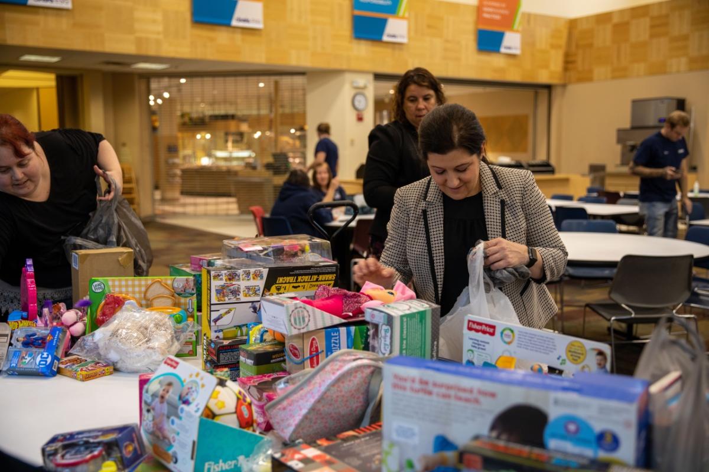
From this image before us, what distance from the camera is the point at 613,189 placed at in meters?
13.0

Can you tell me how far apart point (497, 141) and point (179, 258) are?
973 cm

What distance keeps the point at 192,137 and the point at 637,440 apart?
13.2 metres

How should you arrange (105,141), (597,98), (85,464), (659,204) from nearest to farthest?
(85,464), (105,141), (659,204), (597,98)

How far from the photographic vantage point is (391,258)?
7.23ft

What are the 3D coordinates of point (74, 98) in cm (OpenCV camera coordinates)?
(-494, -243, 1195)

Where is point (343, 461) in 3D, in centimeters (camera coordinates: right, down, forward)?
(-2, 40, 120)

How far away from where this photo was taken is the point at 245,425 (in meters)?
1.33

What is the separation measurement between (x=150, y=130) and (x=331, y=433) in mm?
12505

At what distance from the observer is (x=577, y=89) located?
1441 centimetres

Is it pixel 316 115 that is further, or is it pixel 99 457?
pixel 316 115

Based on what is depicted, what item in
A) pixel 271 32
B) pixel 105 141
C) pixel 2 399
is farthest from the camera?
pixel 271 32

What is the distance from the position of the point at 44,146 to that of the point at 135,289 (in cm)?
76

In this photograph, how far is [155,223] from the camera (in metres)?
12.7

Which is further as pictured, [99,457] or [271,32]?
[271,32]

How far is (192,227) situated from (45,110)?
217 inches

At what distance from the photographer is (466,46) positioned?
41.9 ft

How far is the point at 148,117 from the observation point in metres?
13.0

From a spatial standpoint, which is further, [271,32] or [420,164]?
[271,32]

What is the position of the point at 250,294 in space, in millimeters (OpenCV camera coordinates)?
(-291, 164, 1889)

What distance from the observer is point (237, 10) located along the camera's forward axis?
33.1ft

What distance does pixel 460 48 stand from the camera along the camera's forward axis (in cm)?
1270

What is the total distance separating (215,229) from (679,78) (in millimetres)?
9109
